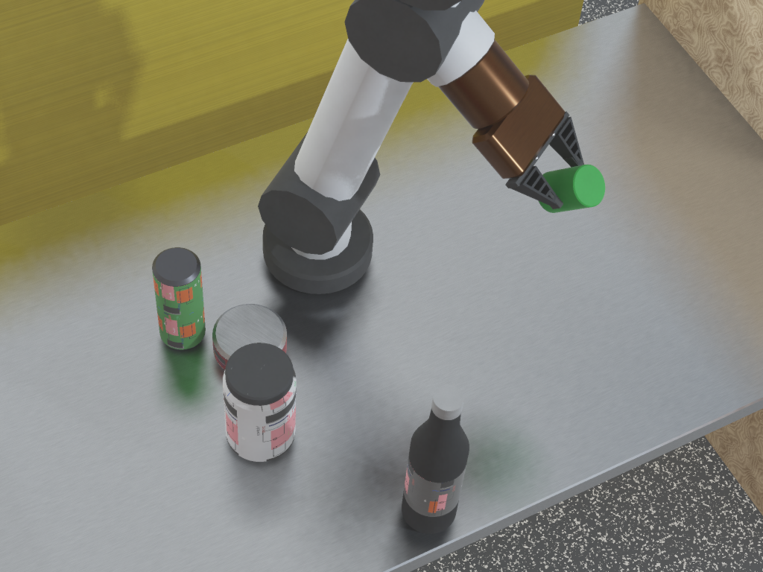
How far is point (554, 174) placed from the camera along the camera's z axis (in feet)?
4.932

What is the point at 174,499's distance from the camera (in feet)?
5.239

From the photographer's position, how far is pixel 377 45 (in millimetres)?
1398

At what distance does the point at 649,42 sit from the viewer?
2.047 meters

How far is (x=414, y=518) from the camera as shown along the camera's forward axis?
1.572 metres

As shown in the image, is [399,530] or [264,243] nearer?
[399,530]

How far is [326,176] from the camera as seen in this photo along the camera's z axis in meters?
1.617

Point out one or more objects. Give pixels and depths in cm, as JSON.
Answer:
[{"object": "jar", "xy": [259, 401], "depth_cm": 152.6}, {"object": "bottle", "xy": [437, 465], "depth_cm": 147.3}]

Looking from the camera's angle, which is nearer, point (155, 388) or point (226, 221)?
point (155, 388)

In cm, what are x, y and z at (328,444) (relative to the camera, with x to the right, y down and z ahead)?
(-5.9, 17.6, 164.7)

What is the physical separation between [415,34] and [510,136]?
152 mm

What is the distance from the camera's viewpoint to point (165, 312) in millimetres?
1649

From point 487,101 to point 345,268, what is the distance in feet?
1.274

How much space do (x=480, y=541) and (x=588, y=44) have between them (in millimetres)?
767

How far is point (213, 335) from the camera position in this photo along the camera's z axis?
1685 millimetres

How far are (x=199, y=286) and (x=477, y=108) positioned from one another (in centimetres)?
39.6

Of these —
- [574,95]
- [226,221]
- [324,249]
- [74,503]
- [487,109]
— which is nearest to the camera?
[487,109]

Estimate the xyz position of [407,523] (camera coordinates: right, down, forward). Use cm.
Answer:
(2.9, 25.7, 159.5)
